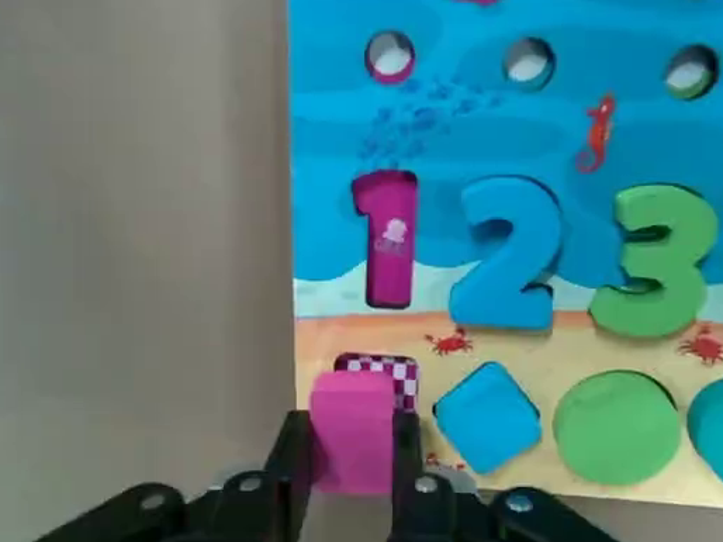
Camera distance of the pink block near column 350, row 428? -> around 14.5 cm
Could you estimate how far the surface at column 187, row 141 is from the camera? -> around 14.4 cm
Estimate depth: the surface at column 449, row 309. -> around 14.2 cm
